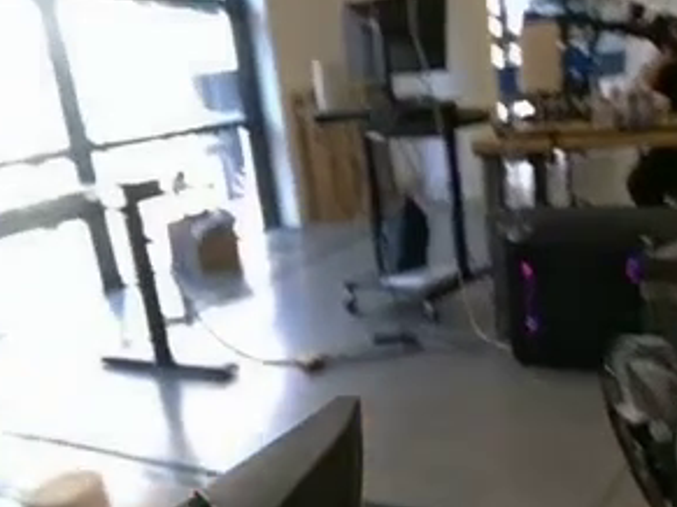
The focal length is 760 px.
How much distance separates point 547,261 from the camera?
278.4 cm

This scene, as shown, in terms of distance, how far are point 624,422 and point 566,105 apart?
1.991m

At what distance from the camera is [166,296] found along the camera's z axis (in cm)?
437.6

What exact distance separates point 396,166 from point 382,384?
1.407 m

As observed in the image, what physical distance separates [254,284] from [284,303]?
0.476 m

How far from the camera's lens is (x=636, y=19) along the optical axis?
3.014 m

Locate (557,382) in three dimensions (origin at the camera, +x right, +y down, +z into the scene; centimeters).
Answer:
(80.9, 47.7, 267.0)

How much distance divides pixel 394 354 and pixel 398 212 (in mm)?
910

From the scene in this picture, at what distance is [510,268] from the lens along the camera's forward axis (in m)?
2.856

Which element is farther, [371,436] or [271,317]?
[271,317]

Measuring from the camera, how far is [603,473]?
203.2cm

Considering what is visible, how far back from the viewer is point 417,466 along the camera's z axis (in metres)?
2.241

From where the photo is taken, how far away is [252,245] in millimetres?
5429

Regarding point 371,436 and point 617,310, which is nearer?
point 371,436

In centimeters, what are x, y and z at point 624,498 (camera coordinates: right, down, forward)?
(76.4, 65.8, 188.7)

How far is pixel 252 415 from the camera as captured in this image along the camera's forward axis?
2.784 metres

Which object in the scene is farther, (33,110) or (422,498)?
(33,110)

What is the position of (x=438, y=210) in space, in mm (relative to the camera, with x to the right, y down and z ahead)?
(550, -229, 4026)

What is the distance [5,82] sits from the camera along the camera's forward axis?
4.109 m

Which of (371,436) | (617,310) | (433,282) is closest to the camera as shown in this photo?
(371,436)

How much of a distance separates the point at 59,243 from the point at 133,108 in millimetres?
956

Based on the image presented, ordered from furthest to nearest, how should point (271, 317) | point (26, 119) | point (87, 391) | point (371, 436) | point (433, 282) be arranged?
point (26, 119), point (271, 317), point (433, 282), point (87, 391), point (371, 436)

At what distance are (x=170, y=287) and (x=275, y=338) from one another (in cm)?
115.5
